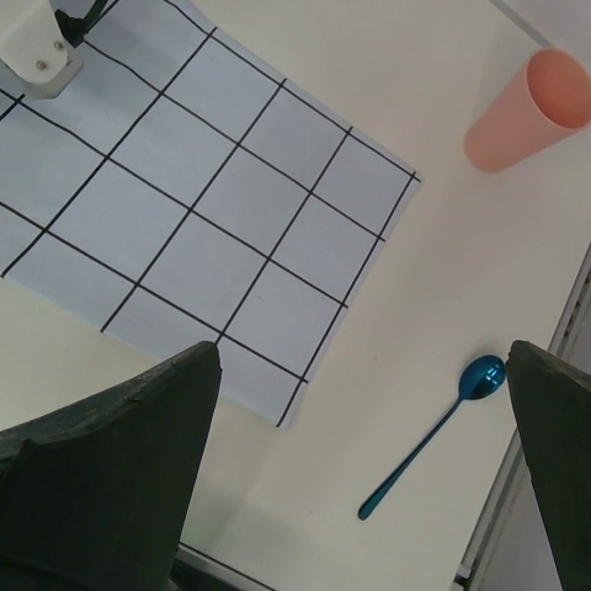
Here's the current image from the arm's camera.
Please determine how far apart the blue spoon at <483, 376> and the pink cup at <563, 86> are. Round it. Answer in a sentence. Answer: As the crow flies, the blue spoon at <483, 376> to the pink cup at <563, 86> is 31 centimetres.
How wide does the pink cup measure? Round it. Answer in a sentence. Answer: From the image, the width of the pink cup is estimated at 7 centimetres.
If I'm looking through this camera, how far away is the blue spoon? Round it. Answer in a sentence. Answer: Along the camera's viewing axis, the blue spoon is 49 centimetres out.
